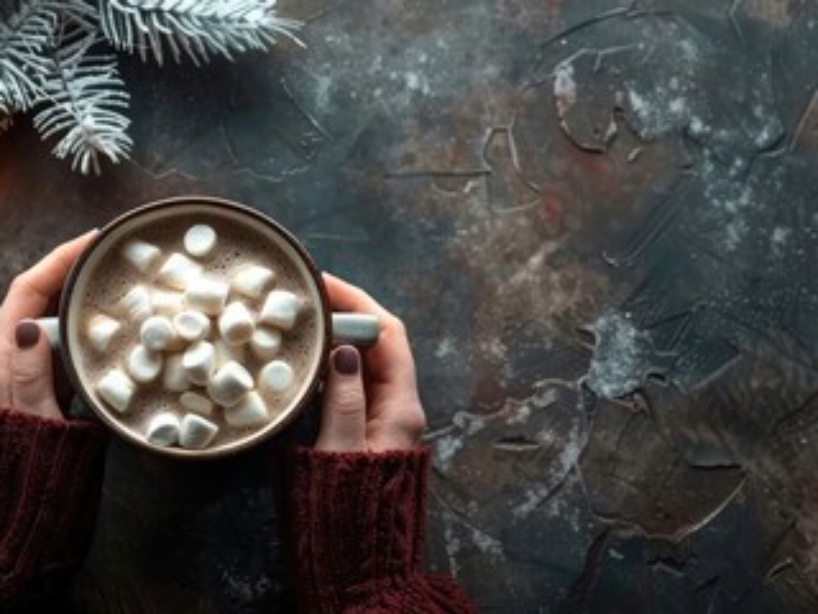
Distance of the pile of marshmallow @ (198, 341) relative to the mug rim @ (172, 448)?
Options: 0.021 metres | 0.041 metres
0.041 metres
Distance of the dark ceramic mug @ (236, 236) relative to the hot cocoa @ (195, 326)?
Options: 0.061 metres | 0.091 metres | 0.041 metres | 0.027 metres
0.041 metres
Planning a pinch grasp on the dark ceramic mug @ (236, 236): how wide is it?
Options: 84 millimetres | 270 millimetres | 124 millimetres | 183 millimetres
124 millimetres
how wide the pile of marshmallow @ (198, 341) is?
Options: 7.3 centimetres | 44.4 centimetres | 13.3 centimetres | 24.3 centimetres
7.3 centimetres
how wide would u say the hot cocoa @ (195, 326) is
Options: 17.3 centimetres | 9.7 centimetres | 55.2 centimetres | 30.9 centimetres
9.7 centimetres
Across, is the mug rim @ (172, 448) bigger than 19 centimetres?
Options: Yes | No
No
